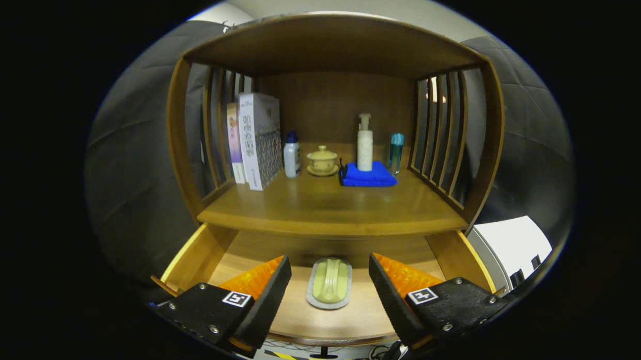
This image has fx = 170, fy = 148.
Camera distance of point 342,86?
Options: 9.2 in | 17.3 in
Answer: 17.3 in
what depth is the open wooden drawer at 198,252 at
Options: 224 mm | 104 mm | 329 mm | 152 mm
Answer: 224 mm
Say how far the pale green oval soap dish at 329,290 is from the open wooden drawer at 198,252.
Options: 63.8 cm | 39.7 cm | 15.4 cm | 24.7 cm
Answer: 24.7 cm
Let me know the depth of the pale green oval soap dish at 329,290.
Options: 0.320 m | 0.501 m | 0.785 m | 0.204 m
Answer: 0.204 m
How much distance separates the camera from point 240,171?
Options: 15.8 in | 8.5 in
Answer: 15.8 in
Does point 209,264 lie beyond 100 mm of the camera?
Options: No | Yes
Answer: Yes
